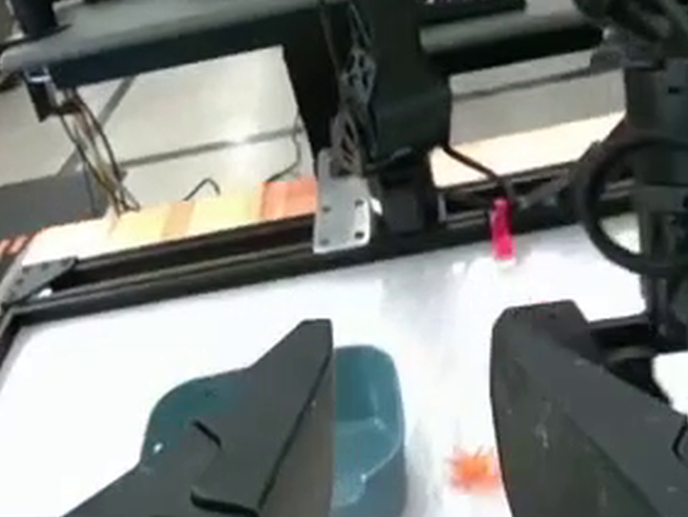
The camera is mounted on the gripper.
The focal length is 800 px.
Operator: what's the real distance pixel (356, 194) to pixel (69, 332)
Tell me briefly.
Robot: Measured in 3D, the distance from pixel (356, 194) to pixel (69, 332) is 28.1 cm.
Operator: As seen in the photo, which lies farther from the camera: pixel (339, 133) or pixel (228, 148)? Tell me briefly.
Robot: For pixel (339, 133) versus pixel (228, 148), the deeper object is pixel (228, 148).
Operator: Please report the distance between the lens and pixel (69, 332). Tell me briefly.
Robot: The estimated depth of pixel (69, 332) from the camera is 69.0 cm.
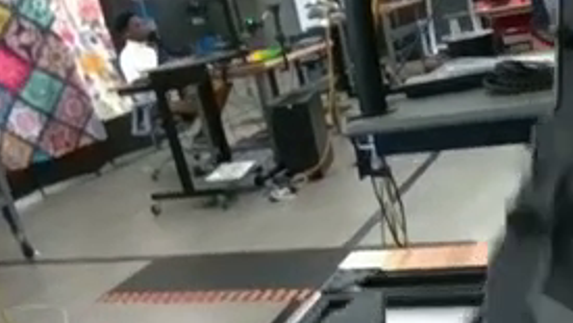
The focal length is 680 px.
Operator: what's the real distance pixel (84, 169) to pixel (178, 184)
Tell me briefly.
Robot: Measured in 3D, the distance from pixel (84, 169) to pixel (178, 184) is 147.0 cm.
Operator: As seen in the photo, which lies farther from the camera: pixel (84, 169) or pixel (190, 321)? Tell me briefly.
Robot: For pixel (84, 169) versus pixel (190, 321), the deeper object is pixel (84, 169).
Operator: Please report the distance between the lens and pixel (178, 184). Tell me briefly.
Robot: The estimated depth of pixel (178, 184) from the camera is 517.5 cm.
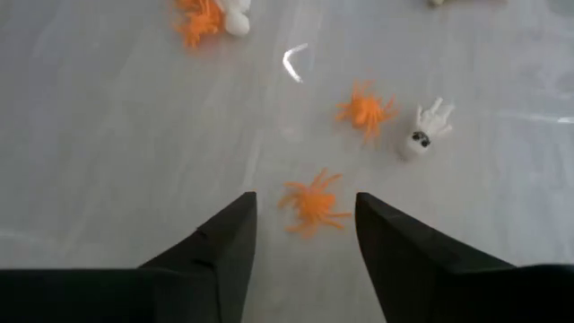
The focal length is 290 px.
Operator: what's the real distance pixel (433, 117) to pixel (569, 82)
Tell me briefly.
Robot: Measured in 3D, the distance from pixel (433, 117) to pixel (569, 82) is 9.2 cm.
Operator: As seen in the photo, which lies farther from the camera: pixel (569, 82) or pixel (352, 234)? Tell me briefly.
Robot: For pixel (569, 82) versus pixel (352, 234), the deeper object is pixel (569, 82).
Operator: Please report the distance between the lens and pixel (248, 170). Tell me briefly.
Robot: The estimated depth of pixel (248, 170) from the camera is 13.8 cm.
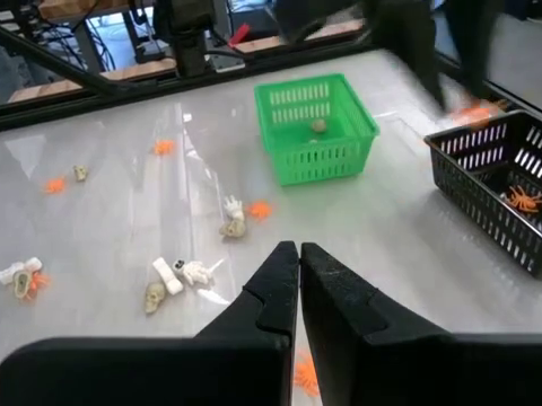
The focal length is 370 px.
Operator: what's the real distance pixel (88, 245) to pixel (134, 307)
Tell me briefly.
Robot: Measured in 3D, the distance from pixel (88, 245) to pixel (134, 307) is 10.3 cm.
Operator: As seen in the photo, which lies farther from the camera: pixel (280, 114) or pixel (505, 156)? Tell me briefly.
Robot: For pixel (280, 114) versus pixel (505, 156), the deeper object is pixel (280, 114).
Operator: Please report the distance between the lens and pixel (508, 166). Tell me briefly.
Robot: The estimated depth of pixel (508, 166) from the camera is 36.5 cm.
